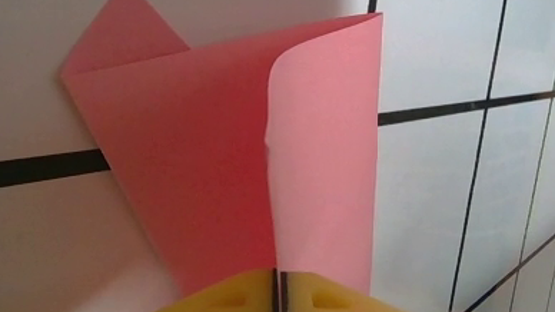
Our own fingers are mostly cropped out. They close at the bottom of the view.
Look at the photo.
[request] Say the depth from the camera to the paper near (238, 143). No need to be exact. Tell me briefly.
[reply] I'd estimate 114 mm.
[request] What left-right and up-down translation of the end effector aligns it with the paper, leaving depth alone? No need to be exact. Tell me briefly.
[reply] Slide 8 mm left and 13 mm up.
